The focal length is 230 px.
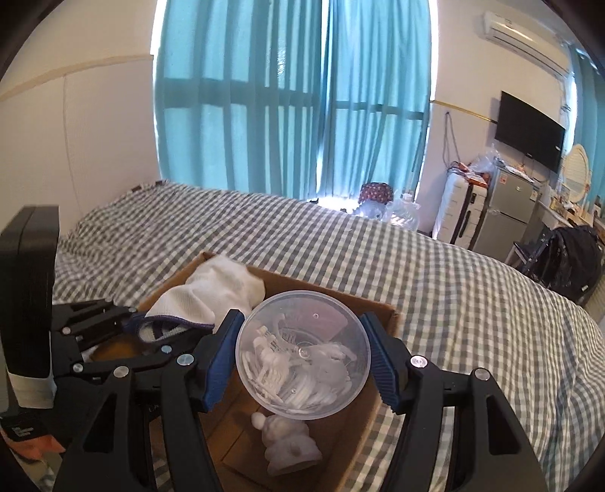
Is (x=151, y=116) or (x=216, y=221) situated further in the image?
(x=151, y=116)

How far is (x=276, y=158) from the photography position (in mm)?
1410

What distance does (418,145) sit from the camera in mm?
1678

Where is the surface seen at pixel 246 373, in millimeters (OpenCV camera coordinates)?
(-25, 52, 92)

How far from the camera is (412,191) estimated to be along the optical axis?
1894 millimetres

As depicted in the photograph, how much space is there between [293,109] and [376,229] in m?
1.362

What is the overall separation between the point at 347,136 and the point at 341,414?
2.145m

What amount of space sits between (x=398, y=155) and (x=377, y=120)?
0.371 m

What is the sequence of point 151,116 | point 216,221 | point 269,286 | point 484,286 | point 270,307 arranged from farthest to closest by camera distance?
point 151,116
point 216,221
point 484,286
point 269,286
point 270,307

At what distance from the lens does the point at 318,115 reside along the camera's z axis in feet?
5.855

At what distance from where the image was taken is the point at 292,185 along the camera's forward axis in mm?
1731

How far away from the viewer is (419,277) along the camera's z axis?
34.0cm

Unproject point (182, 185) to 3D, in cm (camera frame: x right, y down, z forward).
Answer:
(-39.5, -22.8, 67.3)

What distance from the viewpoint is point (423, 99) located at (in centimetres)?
144.6

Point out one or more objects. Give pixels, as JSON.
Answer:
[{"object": "black television", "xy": [530, 133]}]

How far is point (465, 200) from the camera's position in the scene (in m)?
1.264

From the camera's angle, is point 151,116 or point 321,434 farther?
point 151,116

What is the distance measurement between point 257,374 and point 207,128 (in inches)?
42.53
